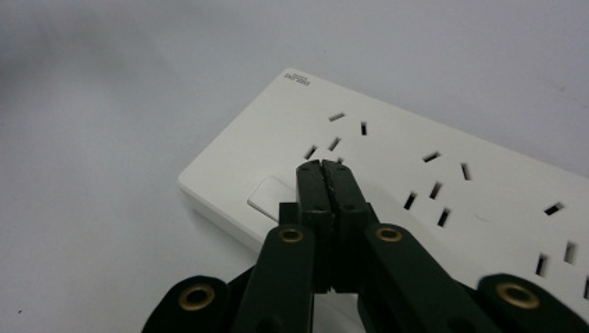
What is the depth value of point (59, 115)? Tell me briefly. About 19.1 centimetres.
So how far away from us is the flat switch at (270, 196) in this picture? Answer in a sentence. The depth is 11.8 centimetres.
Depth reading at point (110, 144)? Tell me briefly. 17.3 centimetres, roughly.
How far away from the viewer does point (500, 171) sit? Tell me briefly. 11.6 centimetres.
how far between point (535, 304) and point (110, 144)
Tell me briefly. Somewhere around 19.4 centimetres.
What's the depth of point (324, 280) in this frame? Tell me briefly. Close to 7.5 centimetres.
